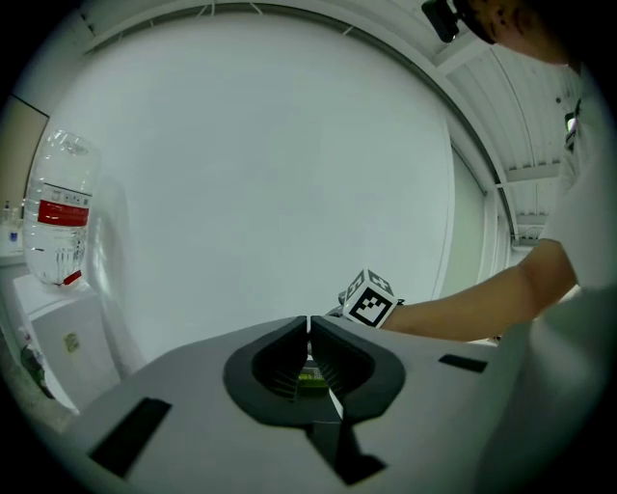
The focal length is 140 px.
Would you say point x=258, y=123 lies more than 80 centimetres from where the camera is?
no
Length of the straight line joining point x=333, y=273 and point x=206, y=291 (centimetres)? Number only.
41.0
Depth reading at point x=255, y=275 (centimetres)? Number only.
42.0
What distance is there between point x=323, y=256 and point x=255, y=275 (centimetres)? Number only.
22.0
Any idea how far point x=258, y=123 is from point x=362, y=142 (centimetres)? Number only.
39.3
